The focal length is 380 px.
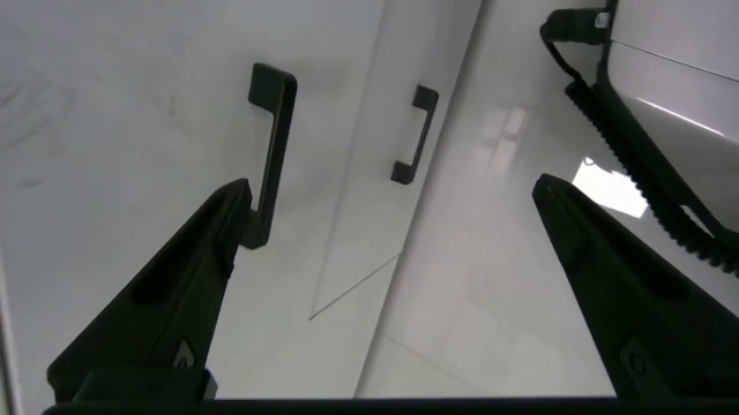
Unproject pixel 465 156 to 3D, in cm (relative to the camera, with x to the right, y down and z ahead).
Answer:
(13.4, -8.1, 53.3)

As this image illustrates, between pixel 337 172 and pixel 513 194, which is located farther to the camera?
pixel 513 194

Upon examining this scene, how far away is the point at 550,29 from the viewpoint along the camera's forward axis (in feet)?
1.082

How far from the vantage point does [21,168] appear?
0.401 feet

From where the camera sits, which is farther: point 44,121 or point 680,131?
point 680,131

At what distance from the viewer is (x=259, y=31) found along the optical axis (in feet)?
0.564

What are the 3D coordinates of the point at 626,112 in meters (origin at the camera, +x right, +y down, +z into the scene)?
(0.189, -0.075, 0.279)

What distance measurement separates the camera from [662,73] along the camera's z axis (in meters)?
0.262

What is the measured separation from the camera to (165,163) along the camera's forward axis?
160 mm

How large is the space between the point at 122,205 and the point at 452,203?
461mm

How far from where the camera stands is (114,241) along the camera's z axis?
0.511 feet

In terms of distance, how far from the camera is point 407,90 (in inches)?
11.66

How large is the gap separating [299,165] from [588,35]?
0.248 meters

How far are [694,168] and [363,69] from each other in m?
0.251

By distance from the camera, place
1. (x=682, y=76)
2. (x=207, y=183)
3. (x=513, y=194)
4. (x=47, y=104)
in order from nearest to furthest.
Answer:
(x=47, y=104) → (x=207, y=183) → (x=682, y=76) → (x=513, y=194)

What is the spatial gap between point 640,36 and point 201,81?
28.7cm

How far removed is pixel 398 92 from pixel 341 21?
8.7cm

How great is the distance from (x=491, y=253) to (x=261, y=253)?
39.3cm

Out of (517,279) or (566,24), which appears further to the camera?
(517,279)

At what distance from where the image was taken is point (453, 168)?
0.546 metres

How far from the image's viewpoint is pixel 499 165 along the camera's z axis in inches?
20.33

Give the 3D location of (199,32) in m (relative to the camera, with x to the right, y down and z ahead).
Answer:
(-0.068, -0.073, 0.151)

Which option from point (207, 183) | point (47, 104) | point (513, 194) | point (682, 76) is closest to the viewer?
point (47, 104)
